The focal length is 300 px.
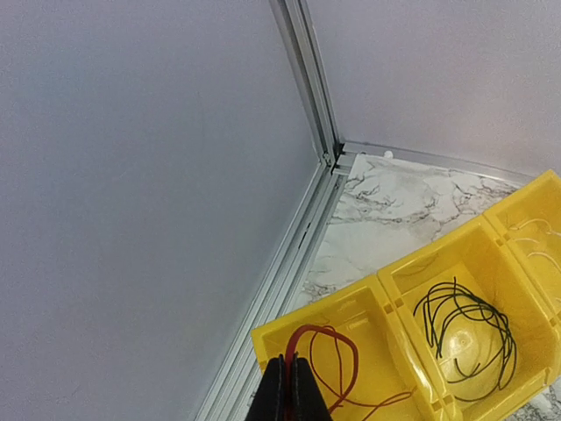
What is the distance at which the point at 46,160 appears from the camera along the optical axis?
0.14 m

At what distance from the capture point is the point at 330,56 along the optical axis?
0.34 meters

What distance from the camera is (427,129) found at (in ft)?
1.21

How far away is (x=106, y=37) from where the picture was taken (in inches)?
5.73

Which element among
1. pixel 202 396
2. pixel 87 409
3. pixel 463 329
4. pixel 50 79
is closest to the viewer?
pixel 50 79

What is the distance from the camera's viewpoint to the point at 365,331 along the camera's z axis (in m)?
0.28

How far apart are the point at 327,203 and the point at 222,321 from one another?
21.3 centimetres

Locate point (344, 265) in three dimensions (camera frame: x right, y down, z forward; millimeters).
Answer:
(69, 57, 339)

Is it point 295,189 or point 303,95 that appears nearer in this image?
point 303,95

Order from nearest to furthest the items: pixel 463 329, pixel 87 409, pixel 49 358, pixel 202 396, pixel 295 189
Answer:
pixel 49 358
pixel 87 409
pixel 463 329
pixel 202 396
pixel 295 189

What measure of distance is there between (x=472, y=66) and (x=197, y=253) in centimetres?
36.3

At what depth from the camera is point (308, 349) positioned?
0.951 ft

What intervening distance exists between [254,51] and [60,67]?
209mm

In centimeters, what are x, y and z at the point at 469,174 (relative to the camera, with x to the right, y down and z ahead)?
(25.3, -5.7, 35.3)

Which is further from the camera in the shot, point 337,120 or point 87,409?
point 337,120

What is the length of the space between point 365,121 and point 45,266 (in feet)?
1.38

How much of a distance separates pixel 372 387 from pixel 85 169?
0.31 m

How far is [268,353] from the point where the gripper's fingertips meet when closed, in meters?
0.15

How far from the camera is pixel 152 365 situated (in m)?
0.24

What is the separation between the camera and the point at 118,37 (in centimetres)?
15.3

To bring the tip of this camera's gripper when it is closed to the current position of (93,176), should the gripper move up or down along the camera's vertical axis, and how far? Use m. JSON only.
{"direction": "up", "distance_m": 0.079}

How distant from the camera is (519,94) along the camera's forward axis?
0.825ft

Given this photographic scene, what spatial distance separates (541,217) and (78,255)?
454mm

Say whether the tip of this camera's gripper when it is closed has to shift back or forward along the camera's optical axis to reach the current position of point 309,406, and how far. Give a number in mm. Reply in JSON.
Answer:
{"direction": "back", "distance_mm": 30}

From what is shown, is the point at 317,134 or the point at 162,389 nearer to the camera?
the point at 162,389

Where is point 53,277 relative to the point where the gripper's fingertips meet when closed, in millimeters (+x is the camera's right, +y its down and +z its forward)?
(-153, -13, 56)

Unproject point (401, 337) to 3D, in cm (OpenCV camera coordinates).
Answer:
(9.1, 9.5, 20.7)
